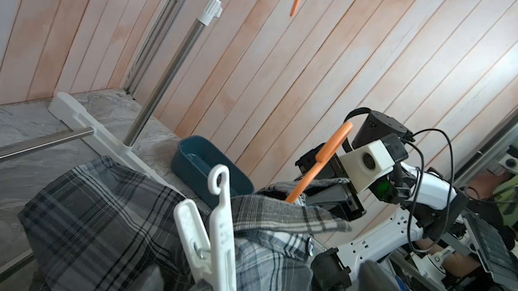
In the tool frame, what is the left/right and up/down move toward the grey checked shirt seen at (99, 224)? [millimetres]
157 mm left, then 110 mm down
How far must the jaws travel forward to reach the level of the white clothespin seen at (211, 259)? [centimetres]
2.9 cm
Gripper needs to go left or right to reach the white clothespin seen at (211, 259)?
left
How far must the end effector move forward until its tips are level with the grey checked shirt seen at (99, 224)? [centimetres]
12.5 cm
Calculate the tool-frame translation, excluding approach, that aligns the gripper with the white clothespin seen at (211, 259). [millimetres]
25 mm left, then 31 mm down
